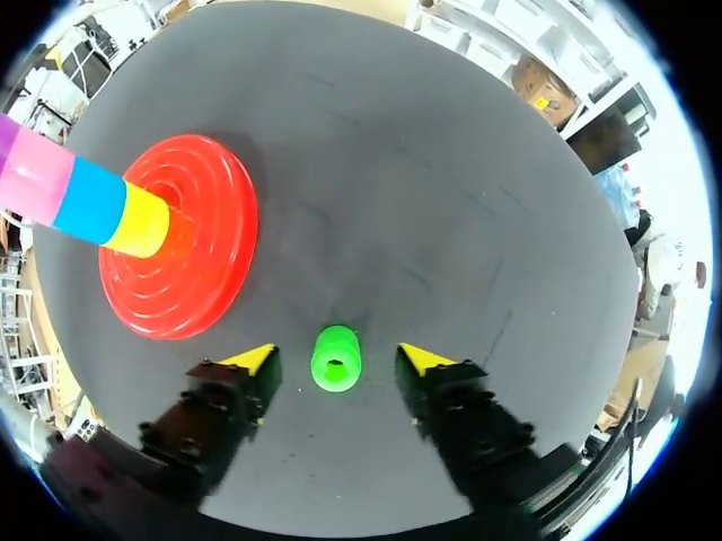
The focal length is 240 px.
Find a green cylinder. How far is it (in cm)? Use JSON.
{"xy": [336, 365], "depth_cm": 10.5}
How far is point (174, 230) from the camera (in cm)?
13.5
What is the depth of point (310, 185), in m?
0.165
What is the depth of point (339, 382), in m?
0.101
